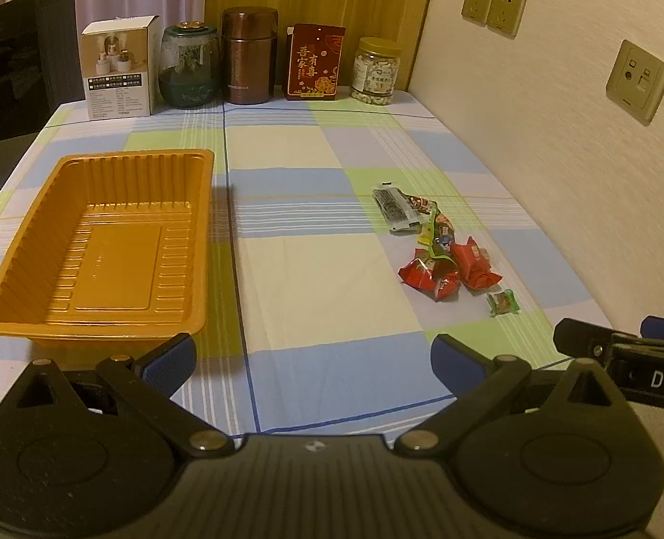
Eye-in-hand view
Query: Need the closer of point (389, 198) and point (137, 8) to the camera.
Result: Point (389, 198)
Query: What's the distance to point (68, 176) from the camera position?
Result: 14.0 in
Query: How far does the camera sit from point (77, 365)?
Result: 10.2 in
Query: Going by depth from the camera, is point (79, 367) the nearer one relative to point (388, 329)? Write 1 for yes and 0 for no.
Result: 1
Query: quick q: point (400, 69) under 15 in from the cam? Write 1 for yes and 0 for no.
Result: 0
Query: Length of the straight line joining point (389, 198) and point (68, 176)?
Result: 16.7 in
